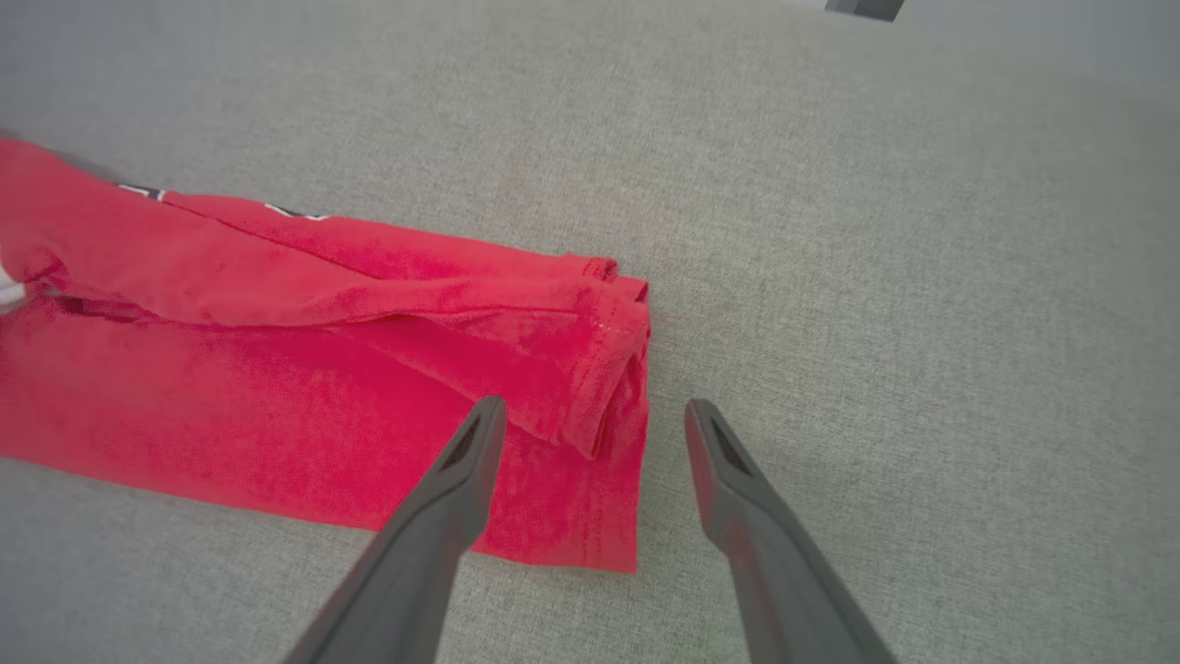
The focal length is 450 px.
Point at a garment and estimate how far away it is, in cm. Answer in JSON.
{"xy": [255, 349], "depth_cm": 17.6}
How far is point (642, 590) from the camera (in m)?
0.16
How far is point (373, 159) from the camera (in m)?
0.22
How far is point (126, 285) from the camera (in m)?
0.17
